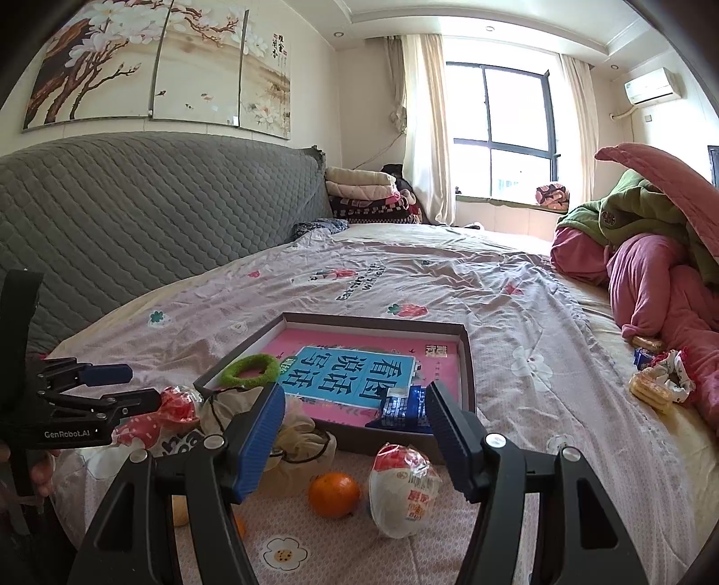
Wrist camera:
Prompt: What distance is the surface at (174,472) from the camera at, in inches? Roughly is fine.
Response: 2 in.

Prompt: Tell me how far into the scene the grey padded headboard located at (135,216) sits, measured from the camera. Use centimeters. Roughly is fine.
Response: 60 cm.

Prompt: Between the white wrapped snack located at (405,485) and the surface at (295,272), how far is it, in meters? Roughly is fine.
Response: 0.67 m.

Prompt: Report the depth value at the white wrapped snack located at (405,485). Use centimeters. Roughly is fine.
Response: 15 cm.

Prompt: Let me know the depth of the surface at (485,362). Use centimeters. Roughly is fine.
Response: 35 cm.

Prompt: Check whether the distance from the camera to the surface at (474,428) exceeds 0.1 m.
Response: No.

